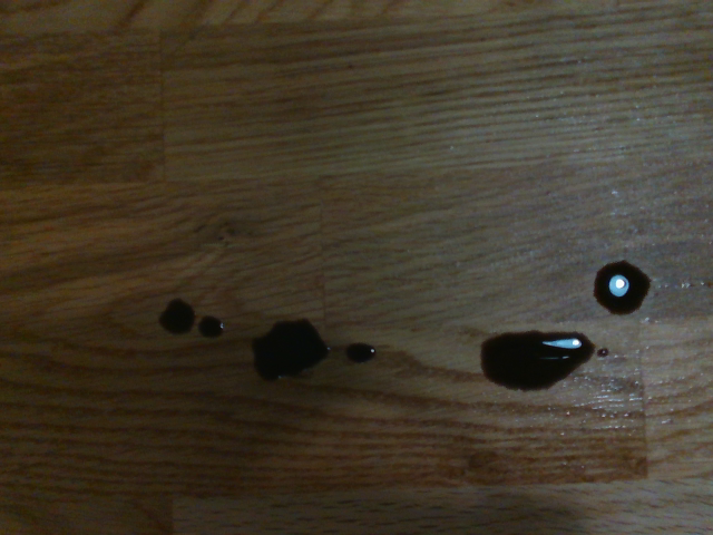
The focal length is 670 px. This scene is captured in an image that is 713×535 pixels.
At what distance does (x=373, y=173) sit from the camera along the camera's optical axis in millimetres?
207

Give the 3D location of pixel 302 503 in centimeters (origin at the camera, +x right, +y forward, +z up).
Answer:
(-1.7, 20.3, -7.2)

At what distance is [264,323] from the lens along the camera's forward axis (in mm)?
205

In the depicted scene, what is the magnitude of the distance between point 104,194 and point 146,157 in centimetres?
1.7

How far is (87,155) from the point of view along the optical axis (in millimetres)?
208

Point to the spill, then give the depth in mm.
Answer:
(533,359), 205 mm

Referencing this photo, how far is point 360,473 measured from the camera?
0.20m

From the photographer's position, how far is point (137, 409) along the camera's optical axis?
0.20 meters

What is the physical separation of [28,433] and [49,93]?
0.10 m

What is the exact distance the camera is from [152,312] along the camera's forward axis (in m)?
0.21

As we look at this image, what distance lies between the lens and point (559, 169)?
20.7 cm

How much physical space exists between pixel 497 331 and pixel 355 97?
0.08 meters

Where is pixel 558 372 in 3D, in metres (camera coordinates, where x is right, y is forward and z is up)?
(0.060, 0.204, -0.034)

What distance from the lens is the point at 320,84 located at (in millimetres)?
209

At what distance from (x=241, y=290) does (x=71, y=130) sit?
0.234ft
